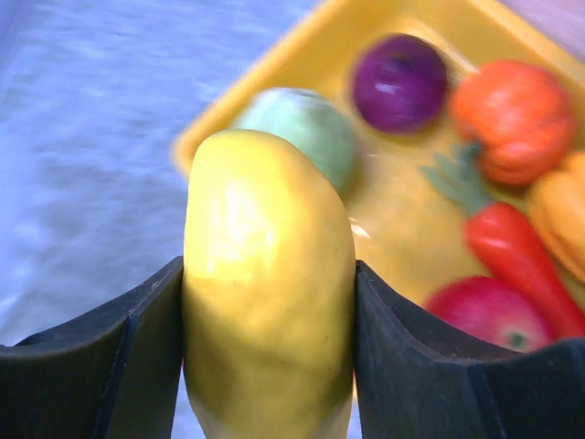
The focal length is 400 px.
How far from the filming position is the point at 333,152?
0.275 metres

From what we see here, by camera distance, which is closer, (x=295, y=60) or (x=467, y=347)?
(x=467, y=347)

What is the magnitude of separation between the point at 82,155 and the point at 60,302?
15.4 cm

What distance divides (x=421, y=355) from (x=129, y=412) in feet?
0.199

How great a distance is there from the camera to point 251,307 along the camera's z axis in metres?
0.107

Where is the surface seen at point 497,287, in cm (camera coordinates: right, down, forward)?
(12.2, 4.0, 23.6)

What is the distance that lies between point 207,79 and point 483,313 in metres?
0.320

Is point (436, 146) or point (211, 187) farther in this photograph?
point (436, 146)

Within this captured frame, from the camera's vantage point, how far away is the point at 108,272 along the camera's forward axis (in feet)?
1.270

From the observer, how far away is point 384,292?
10.7cm

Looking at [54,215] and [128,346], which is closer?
[128,346]

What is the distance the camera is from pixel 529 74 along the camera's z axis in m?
0.236

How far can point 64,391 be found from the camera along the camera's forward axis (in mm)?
58

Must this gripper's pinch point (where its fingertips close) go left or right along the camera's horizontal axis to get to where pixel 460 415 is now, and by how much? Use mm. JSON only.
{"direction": "right", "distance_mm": 31}

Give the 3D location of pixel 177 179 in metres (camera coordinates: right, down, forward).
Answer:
(-0.111, -0.039, 0.382)

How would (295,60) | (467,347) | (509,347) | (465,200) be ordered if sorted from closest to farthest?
(467,347), (509,347), (465,200), (295,60)

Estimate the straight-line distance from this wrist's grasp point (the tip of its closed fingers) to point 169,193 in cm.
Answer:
26.2

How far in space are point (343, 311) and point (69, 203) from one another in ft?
1.281

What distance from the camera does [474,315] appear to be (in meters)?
0.229

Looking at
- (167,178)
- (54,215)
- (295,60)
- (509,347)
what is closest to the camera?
(509,347)

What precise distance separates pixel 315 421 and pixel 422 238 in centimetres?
22.5

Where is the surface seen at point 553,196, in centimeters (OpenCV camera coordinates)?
(16.2, -1.5, 24.7)

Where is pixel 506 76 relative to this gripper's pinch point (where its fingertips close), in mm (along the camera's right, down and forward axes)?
(139, -105, 92)

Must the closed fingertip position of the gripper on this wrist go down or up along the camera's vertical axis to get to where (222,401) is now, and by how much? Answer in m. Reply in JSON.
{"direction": "down", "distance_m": 0.034}

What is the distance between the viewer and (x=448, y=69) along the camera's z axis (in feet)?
0.954

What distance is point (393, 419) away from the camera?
8.1cm

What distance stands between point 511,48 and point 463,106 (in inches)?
2.09
